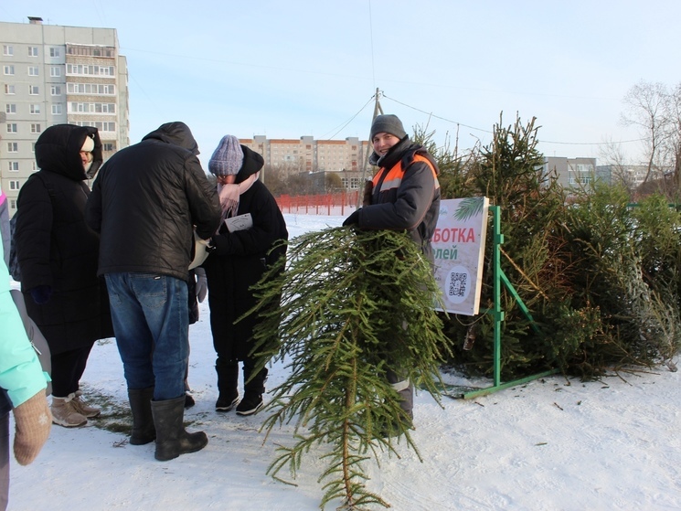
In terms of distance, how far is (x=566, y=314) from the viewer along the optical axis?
3.87 meters

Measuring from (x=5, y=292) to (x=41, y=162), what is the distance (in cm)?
211

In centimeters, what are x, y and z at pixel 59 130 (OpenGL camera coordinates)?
(-182, 81, -337)

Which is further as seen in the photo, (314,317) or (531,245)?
(531,245)

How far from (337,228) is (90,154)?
1.93 metres

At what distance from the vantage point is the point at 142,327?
9.60ft

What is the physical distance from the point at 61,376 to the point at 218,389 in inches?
40.2

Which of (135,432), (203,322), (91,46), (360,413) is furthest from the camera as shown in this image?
(91,46)

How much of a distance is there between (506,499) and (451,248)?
6.97ft

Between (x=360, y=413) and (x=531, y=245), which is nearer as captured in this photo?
(x=360, y=413)

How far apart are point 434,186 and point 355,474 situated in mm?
1591

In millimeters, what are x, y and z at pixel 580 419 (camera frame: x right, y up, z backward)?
(1543, -1050, -3337)

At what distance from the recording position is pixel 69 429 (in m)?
3.32

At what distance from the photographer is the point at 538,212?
170 inches

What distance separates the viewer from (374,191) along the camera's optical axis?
3.34 m

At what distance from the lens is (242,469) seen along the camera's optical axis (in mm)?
2738

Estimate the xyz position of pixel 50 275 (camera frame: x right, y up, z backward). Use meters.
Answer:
(-1.76, -0.12, -3.16)

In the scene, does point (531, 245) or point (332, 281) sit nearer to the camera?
point (332, 281)

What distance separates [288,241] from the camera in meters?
3.01

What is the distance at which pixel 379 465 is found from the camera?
8.58 ft

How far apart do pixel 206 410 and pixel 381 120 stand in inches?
90.2

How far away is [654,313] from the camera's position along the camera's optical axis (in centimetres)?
404

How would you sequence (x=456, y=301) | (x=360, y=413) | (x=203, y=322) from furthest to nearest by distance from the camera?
(x=203, y=322)
(x=456, y=301)
(x=360, y=413)
